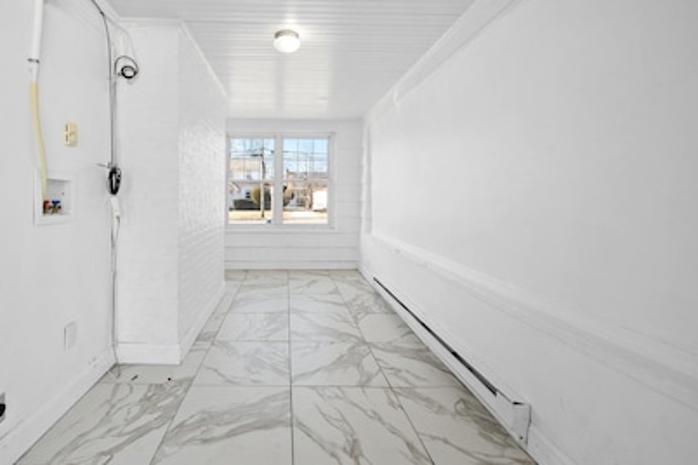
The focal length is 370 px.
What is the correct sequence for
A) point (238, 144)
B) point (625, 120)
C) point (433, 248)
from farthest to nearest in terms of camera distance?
point (238, 144)
point (433, 248)
point (625, 120)

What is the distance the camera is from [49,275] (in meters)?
1.66

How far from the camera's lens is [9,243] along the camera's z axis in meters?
1.37

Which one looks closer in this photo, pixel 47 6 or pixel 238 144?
pixel 47 6

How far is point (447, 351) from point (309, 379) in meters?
0.97

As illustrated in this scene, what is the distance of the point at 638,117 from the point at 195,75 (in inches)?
107

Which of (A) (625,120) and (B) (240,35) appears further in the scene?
(B) (240,35)

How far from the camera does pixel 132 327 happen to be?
2412mm

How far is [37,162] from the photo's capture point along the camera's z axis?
1.49 metres

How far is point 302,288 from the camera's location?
4.73m

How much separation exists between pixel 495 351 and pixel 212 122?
2962 millimetres

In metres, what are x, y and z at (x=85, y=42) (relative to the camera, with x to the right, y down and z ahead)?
(-1.57, -1.13, 1.86)

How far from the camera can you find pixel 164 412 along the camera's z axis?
6.46ft

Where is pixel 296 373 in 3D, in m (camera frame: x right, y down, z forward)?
(-0.40, 0.92, 2.53)

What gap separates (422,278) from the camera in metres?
3.31

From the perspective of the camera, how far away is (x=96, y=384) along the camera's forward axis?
7.05 feet

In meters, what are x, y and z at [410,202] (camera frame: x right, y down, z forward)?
(0.52, -0.32, 3.72)

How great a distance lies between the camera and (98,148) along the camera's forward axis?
2.07 metres

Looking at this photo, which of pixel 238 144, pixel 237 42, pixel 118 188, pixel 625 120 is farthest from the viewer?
pixel 238 144

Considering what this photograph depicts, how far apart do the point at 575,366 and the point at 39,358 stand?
238 cm

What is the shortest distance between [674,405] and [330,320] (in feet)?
8.52

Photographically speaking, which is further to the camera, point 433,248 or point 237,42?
point 433,248

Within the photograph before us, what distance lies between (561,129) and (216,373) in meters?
2.36
